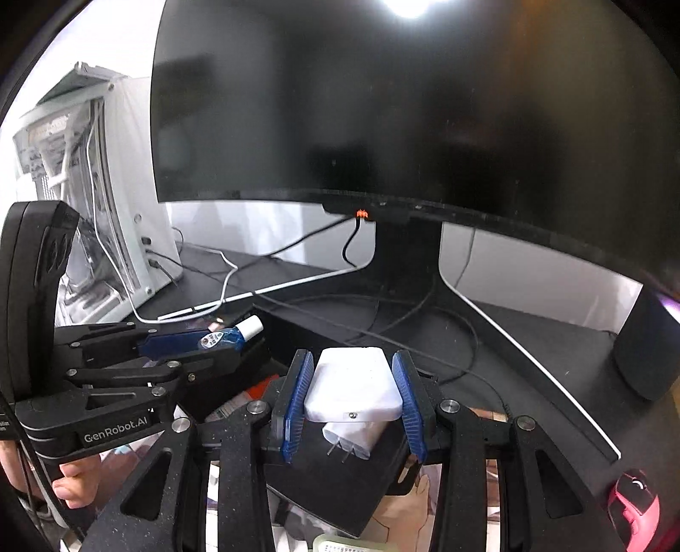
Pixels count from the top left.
point column 377, row 285 distance from viewpoint = 37.8 cm
point column 154, row 151 to the white charger at column 352, row 388 depth separation = 12.7 cm
estimated 3D distance, the white charger at column 352, row 388 to point column 349, row 502 = 12.2 cm
point column 278, row 293 camera depth = 35.7 cm
depth reading for point column 349, row 502 = 14.7 cm
